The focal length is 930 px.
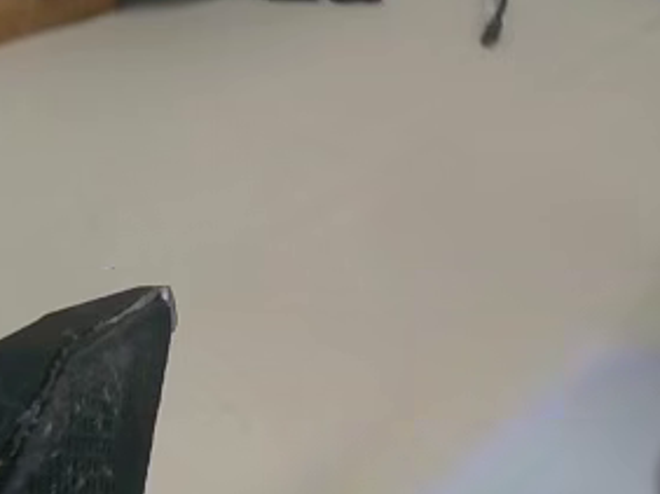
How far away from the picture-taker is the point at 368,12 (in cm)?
59.6

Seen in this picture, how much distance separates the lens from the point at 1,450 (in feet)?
0.22

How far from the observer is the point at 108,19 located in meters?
0.55

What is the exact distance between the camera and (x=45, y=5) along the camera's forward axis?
521 mm

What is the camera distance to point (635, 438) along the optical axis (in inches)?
11.67

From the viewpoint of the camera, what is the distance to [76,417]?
0.252ft

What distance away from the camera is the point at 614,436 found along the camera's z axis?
297 mm

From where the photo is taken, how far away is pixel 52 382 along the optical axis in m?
0.07

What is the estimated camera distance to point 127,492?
8.8cm
